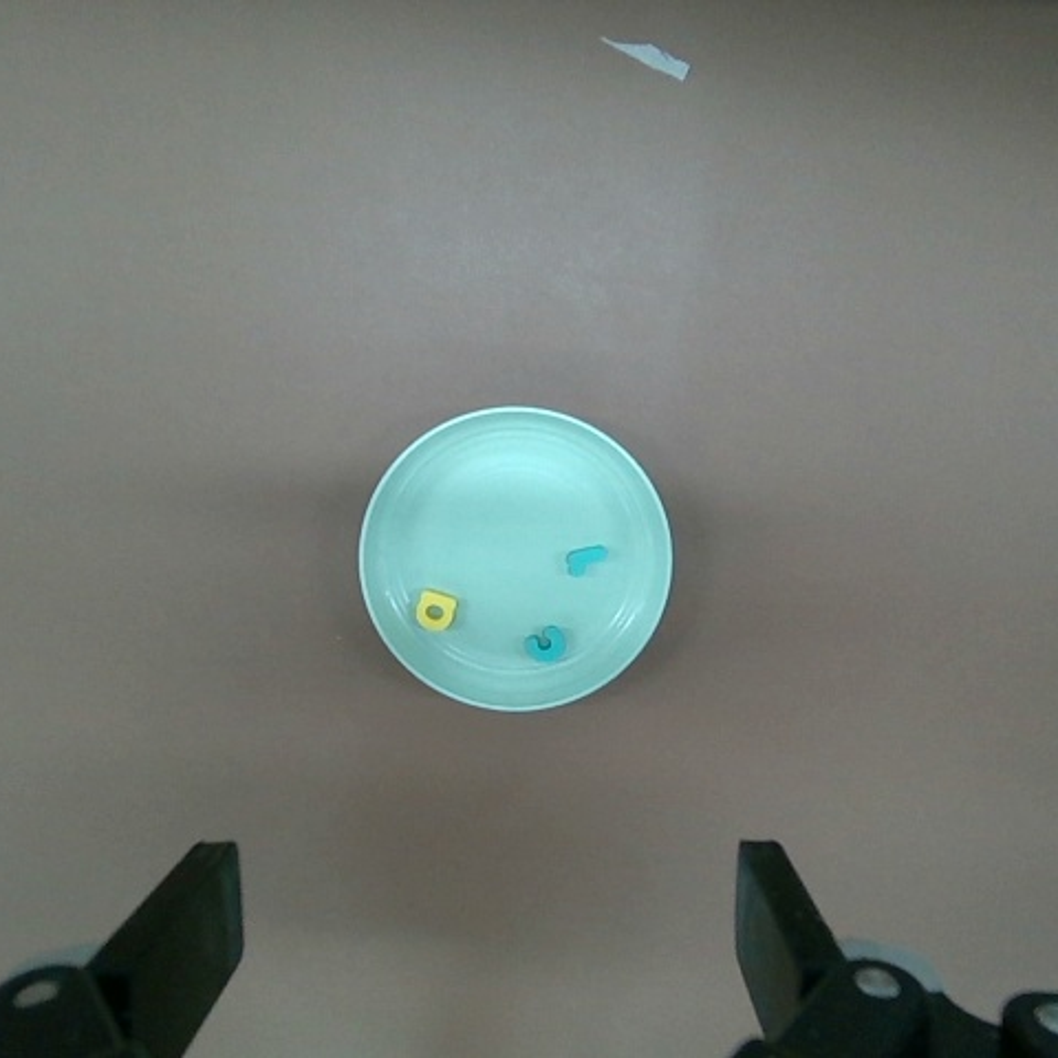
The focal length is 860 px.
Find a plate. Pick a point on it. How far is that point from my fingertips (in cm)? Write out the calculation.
Where the fingertips would meet: at (490, 861), depth ≈ 16.4 cm
Plate: at (516, 556), depth ≈ 55.8 cm
Forward = object depth - fingertip depth = 55.8 - 16.4 = 39.4 cm
Right of the fingertips ≈ -0.8 cm
Down from the fingertips ≈ -5.1 cm
Straight-line distance = sqrt(forward^2 + right^2 + down^2) = sqrt(39.4^2 + (-0.8)^2 + (-5.1)^2) = 39.7 cm
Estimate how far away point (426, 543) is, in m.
0.553
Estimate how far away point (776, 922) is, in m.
0.122
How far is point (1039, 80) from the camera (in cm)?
51.4
